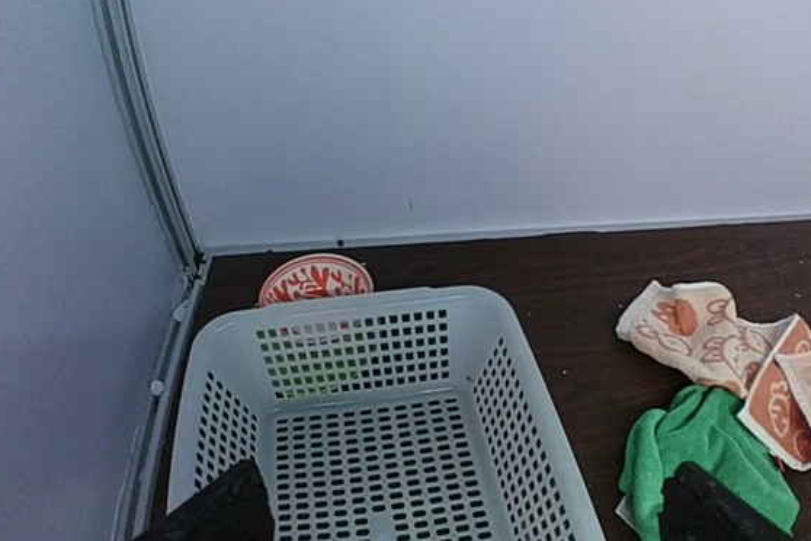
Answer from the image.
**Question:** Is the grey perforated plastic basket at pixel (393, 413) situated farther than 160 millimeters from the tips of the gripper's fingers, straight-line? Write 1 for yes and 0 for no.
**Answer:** 1

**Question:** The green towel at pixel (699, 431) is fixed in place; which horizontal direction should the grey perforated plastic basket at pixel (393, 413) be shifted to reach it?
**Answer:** right

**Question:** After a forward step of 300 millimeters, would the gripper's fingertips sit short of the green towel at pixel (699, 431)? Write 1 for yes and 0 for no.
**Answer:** 0

